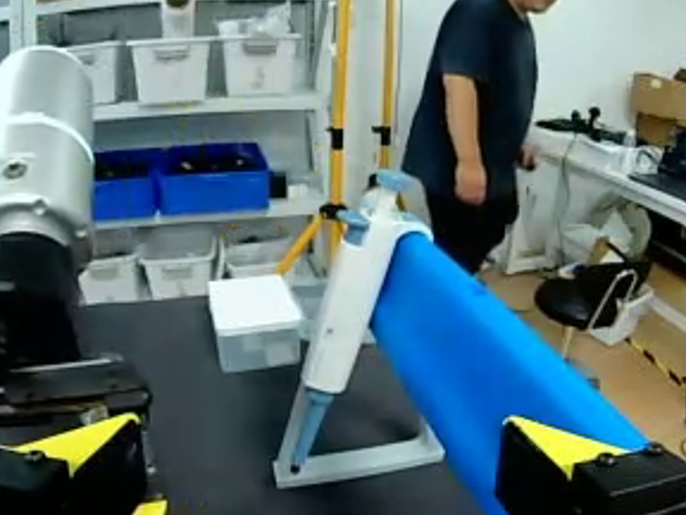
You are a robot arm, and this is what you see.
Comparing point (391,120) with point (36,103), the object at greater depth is point (391,120).
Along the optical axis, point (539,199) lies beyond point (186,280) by 2.7 ft.
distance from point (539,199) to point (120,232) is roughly 7.4 ft
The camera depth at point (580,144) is 6.6 ft.
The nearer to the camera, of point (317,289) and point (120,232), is point (317,289).
